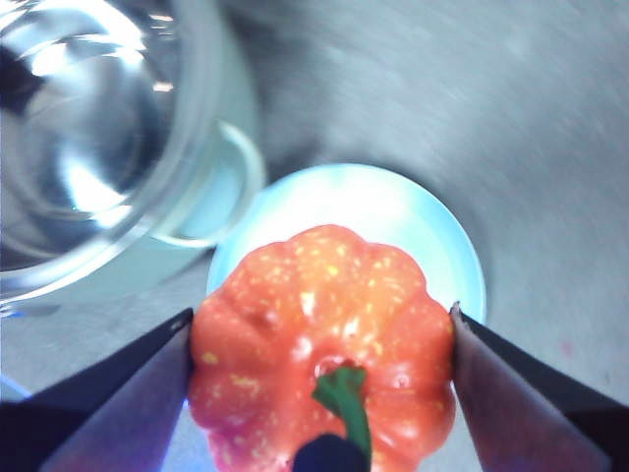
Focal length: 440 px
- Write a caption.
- A gripper holds an orange-red pumpkin with a green stem above a pale round dish on a grey surface.
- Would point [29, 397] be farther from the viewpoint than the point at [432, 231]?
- Nope
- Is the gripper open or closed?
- Partly open, closed around an object
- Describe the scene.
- An orange-red pumpkin with a green stem sits between the two dark gripper fingers at the bottom of the view. Behind it is a pale, light-blue-tinted round dish on a grey surface. At the upper left is a pale green pot-like container with a shiny, reflective top and a loop handle.
